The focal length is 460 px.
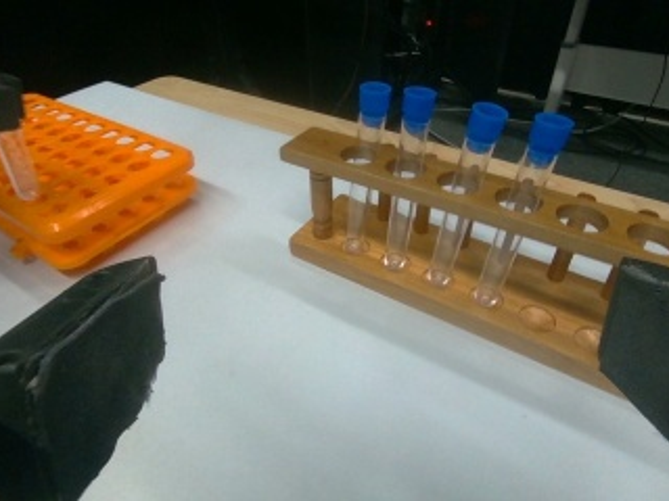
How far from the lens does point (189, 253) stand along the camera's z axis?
1.084 feet

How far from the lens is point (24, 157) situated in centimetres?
26.8

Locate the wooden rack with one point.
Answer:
(519, 259)

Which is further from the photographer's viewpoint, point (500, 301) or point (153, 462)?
point (500, 301)

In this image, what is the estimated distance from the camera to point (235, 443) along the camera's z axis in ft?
0.720

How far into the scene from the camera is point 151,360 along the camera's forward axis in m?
0.083

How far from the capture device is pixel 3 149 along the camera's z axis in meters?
0.259

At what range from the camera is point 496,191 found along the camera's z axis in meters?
0.228

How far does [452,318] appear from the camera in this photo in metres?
0.269

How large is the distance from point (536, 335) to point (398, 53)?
1.685 m

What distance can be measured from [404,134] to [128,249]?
0.222 meters

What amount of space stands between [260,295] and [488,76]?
157.4 centimetres

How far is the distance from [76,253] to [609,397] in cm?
32.8

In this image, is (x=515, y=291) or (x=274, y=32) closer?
(x=515, y=291)

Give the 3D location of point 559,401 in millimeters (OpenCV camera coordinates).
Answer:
(115, 77, 231)

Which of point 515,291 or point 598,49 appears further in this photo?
point 598,49

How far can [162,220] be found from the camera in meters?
0.363

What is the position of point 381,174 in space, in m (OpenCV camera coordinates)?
(0.025, -0.041, 0.244)
